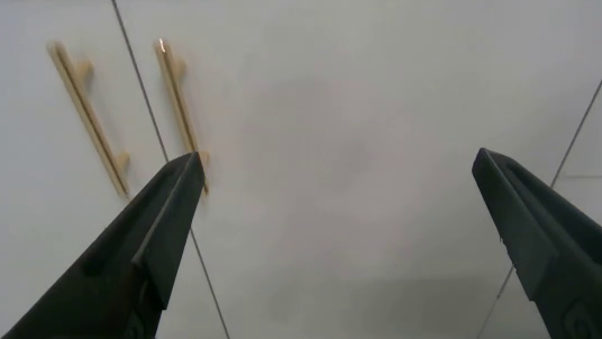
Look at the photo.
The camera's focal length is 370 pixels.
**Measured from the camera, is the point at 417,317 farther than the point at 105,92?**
yes

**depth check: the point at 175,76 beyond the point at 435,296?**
no

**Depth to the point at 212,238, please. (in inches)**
Approximately 17.6 in.

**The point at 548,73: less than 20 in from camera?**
yes

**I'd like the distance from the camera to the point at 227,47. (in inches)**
Roughly 11.6 in from the viewpoint.

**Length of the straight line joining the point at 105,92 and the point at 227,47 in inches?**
I'd say 4.7 in.

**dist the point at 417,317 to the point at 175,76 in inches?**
Roughly 19.2 in in a straight line.

